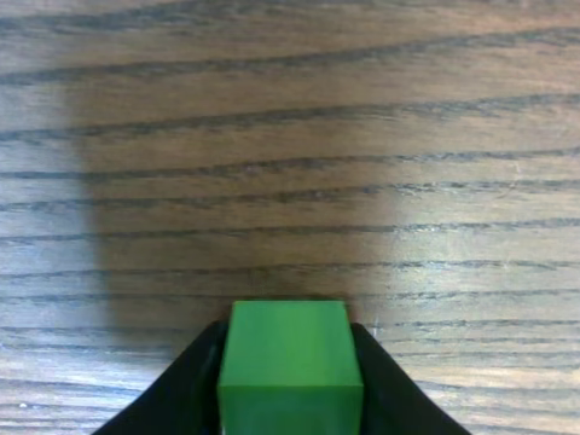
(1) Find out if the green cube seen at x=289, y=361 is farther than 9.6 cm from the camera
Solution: no
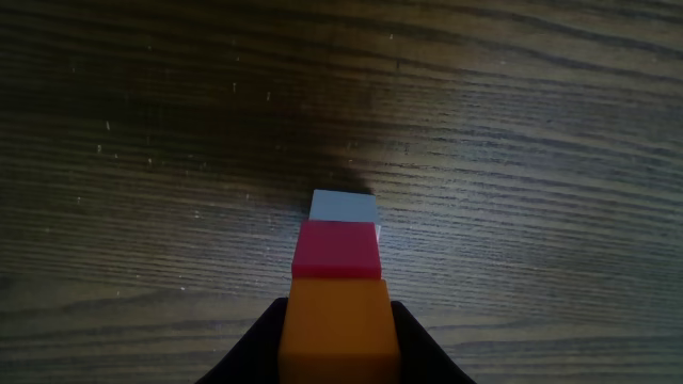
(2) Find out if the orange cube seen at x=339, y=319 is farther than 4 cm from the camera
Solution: yes
